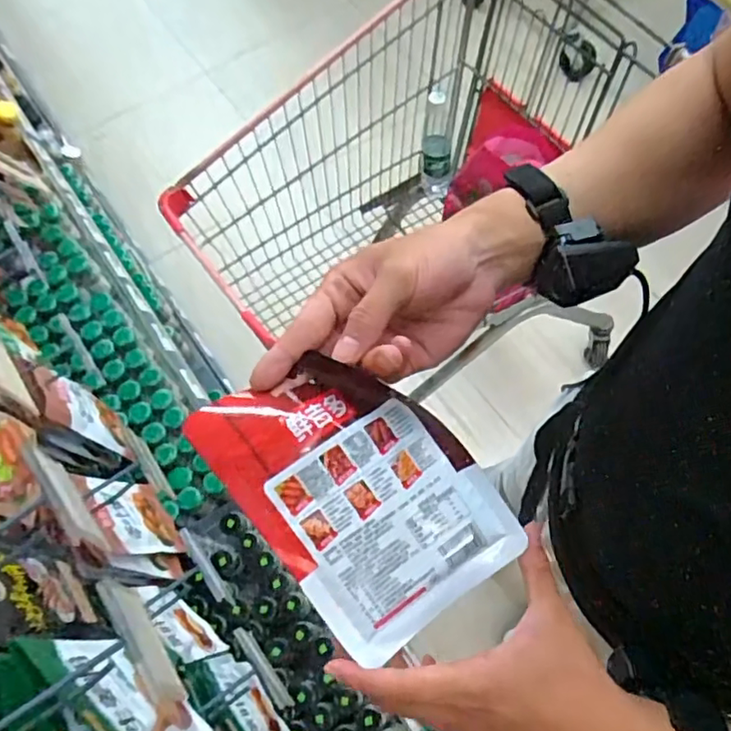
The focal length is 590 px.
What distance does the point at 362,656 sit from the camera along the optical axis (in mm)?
332

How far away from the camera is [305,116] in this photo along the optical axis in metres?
1.05

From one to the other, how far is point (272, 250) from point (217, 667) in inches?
28.90

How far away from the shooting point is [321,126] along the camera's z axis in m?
1.09

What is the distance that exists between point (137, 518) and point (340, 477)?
0.60m

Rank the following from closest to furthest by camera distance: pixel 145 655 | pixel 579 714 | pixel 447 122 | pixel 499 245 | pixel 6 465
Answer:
pixel 579 714 → pixel 499 245 → pixel 145 655 → pixel 6 465 → pixel 447 122

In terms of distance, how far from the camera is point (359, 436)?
35.2 cm

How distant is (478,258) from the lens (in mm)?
377

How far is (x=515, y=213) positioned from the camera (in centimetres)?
38.7

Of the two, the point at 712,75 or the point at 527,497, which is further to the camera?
the point at 527,497

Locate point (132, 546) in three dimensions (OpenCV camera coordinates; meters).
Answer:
(-0.293, 0.239, 0.812)

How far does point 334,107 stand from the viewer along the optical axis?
107.7 cm

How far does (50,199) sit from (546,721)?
133.6cm

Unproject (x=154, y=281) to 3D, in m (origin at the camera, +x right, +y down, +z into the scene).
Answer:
(-0.479, -0.187, 1.542)

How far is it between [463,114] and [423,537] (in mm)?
1040

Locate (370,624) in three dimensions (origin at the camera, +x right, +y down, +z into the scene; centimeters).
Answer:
(0.4, 15.2, 33.7)

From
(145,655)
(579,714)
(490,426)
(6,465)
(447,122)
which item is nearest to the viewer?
(579,714)

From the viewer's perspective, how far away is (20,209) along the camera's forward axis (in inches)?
50.39

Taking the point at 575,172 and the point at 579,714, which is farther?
the point at 575,172

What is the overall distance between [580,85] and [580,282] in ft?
2.37

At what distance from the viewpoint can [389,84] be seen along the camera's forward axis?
1.11 meters

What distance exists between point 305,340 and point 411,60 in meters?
0.90

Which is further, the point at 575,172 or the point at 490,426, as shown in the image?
the point at 490,426
